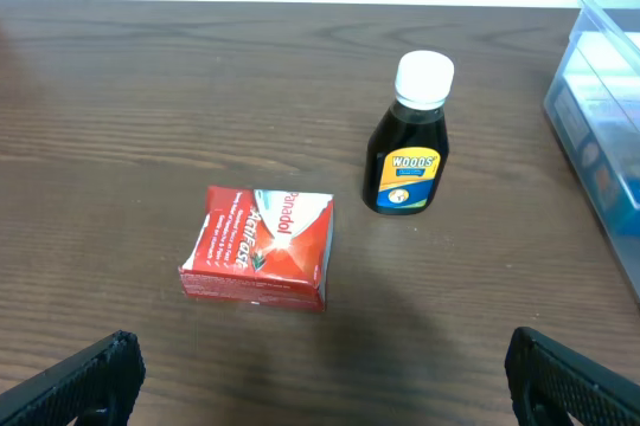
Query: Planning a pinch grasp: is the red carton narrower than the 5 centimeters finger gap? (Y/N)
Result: N
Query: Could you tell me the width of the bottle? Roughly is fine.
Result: 5 centimeters
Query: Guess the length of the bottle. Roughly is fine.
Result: 11 centimeters
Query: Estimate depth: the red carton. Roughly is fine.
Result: 22 centimeters
